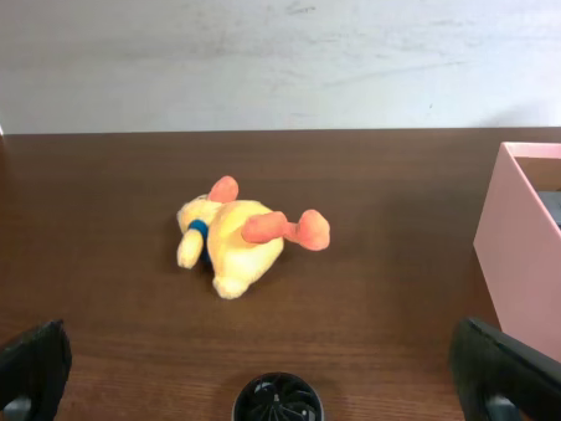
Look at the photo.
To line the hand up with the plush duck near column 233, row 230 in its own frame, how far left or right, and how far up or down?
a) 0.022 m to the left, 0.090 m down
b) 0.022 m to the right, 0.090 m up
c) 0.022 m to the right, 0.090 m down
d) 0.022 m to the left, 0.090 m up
a
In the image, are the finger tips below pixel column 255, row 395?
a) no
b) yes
a
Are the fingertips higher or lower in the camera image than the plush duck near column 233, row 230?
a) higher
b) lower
b
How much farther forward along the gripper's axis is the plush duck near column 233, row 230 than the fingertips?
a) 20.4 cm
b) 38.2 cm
a
